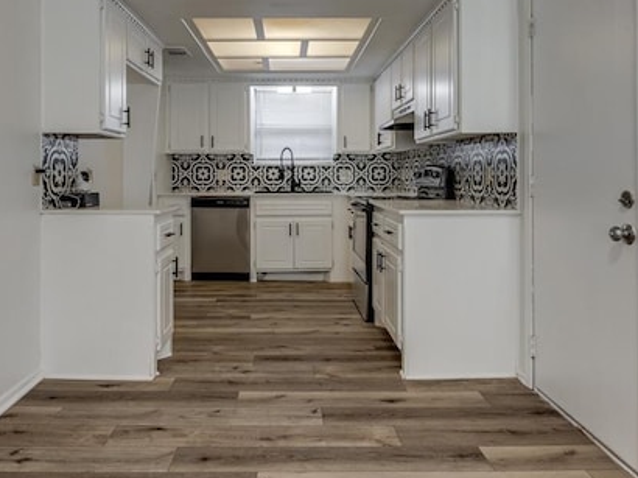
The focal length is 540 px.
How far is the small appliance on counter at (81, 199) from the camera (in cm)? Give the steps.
Edges: (58, 199), (100, 199)
Actual size: about 25.0 cm
Size in pixels = 100 - 58 = 42 px
Distance from the camera = focal length * actual size / size in pixels = 540 * 25.0 / 42 = 321.4 cm
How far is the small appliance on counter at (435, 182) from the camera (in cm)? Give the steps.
Edges: (415, 182), (454, 182)
Actual size: about 31.0 cm
Size in pixels = 454 - 415 = 39 px
Distance from the camera = focal length * actual size / size in pixels = 540 * 31.0 / 39 = 429.2 cm
